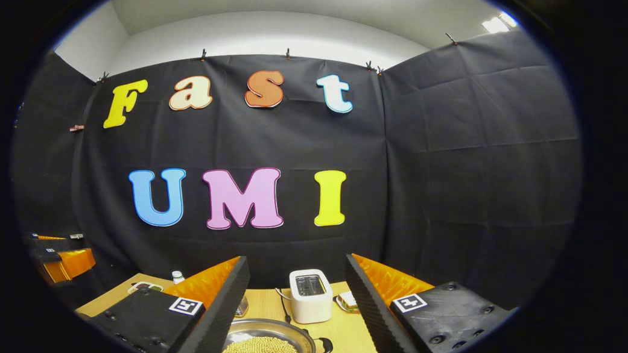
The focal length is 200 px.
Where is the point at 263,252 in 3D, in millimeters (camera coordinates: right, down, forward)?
(-239, 431, 871)

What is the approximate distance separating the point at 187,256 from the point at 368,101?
57.82 inches

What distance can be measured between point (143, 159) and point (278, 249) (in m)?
0.873

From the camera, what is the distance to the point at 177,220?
76.6 cm

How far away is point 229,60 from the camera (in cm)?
91.7

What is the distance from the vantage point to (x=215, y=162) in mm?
856

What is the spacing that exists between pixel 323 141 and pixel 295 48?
989 millimetres

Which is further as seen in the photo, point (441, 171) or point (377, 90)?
point (377, 90)

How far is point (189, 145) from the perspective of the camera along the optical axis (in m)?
0.820

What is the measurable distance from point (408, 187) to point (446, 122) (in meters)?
0.451

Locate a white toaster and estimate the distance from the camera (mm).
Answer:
[309, 294], 497 mm

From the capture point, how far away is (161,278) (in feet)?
2.186

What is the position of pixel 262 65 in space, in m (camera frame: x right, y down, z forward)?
(-0.300, -0.776, 0.989)

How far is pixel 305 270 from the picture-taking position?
67.5 centimetres

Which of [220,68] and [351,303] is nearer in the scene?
[351,303]

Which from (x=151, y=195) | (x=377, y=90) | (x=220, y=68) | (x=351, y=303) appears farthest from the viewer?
(x=377, y=90)

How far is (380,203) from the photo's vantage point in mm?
1064

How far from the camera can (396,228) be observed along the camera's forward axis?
1.018 meters
